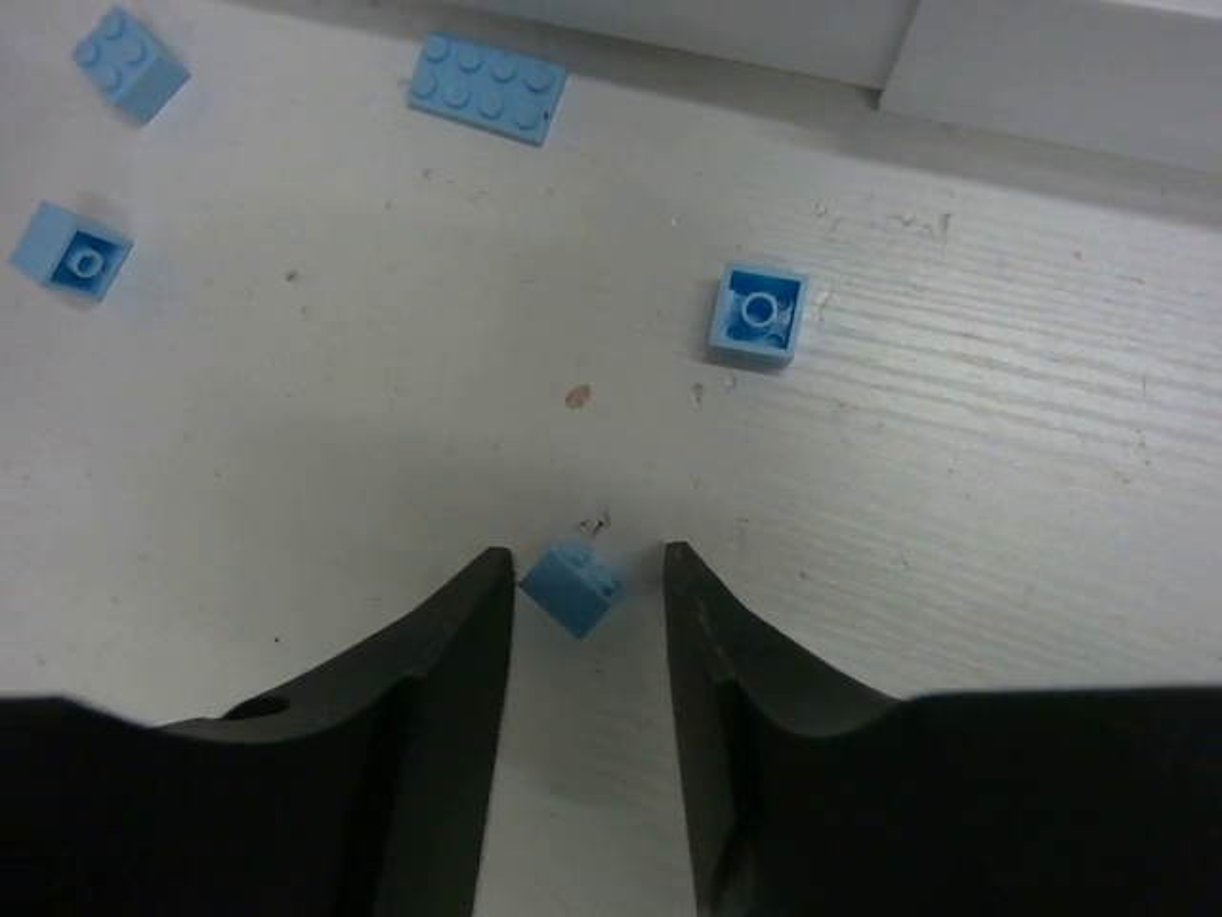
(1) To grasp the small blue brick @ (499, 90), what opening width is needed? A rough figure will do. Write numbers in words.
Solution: Sixteen millimetres.
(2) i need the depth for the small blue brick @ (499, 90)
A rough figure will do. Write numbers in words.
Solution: One hundred fifty-four millimetres.
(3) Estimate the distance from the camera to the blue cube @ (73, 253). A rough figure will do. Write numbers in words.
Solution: One hundred sixty-one millimetres.
